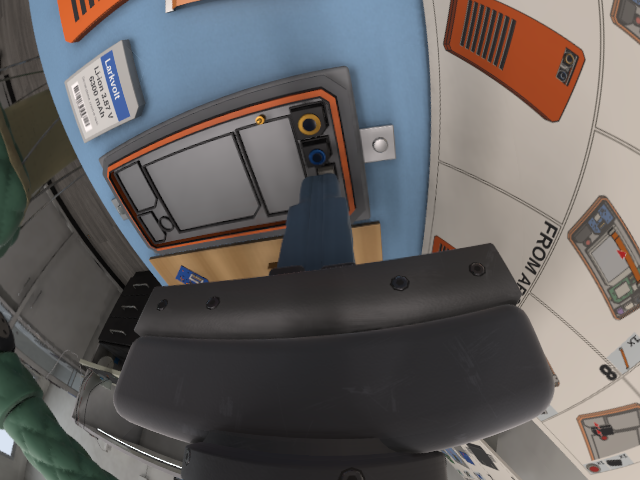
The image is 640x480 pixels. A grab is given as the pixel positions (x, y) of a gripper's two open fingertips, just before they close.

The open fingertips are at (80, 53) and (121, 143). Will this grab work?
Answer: Yes

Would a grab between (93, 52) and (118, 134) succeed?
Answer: Yes

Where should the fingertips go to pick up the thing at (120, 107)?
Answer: [[93, 49], [121, 136]]

